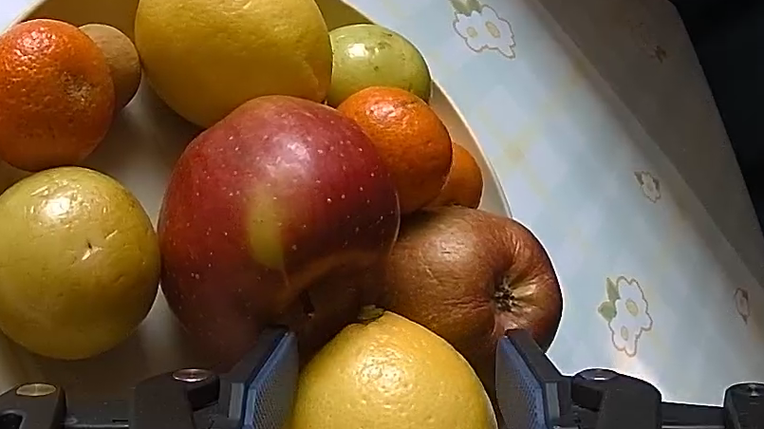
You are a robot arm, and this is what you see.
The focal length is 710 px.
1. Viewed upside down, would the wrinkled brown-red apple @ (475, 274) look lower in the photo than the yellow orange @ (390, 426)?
yes
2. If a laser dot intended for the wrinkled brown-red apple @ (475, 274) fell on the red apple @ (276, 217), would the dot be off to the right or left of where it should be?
left
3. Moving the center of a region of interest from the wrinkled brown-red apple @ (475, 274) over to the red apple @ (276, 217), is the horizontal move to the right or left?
left
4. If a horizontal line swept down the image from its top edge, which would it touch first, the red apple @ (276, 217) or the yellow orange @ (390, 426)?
the red apple
